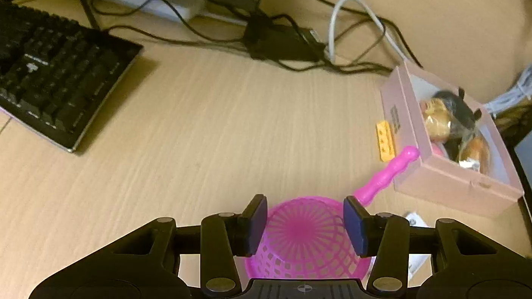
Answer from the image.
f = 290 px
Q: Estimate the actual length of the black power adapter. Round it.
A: 12 cm.
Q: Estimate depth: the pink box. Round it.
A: 29 cm.
